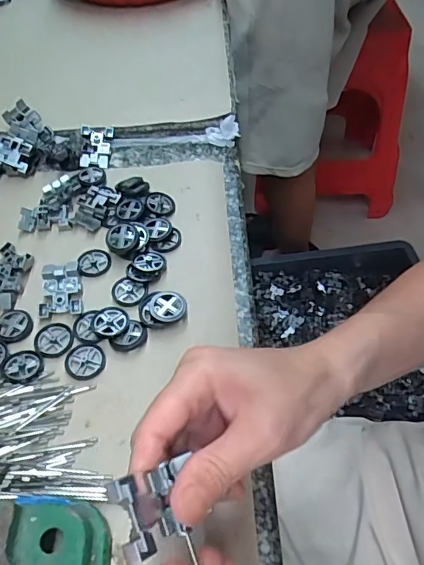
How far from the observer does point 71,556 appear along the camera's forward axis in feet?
0.818

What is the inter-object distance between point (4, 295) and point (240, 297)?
0.182 metres

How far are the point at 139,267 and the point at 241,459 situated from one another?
20.9cm

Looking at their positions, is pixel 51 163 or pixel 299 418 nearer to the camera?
pixel 299 418

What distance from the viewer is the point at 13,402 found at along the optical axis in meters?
0.327

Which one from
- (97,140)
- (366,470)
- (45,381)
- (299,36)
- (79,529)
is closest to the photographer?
(79,529)

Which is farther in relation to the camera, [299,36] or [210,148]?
[299,36]

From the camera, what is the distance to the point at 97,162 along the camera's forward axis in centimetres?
48.4

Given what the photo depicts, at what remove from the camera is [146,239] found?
0.410m

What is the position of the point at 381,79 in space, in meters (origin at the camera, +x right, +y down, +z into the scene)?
(0.393, -0.473, 1.116)

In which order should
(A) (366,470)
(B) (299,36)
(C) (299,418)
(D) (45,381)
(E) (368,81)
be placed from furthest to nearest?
(E) (368,81), (B) (299,36), (A) (366,470), (D) (45,381), (C) (299,418)

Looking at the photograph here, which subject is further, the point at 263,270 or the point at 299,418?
the point at 263,270

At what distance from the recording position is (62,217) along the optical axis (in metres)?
0.436

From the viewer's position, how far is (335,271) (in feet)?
3.401

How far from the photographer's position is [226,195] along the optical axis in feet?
1.500

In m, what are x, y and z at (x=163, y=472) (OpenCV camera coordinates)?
(-0.021, 0.083, 0.216)

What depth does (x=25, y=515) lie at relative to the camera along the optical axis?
261 mm

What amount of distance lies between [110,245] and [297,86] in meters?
0.460

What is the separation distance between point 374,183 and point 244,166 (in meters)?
0.645

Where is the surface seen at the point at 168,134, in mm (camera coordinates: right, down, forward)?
(-46, -155, 504)

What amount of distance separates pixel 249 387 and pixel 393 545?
10.96 inches

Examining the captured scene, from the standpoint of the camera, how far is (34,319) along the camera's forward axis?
0.368 metres

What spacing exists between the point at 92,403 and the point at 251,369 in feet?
0.461
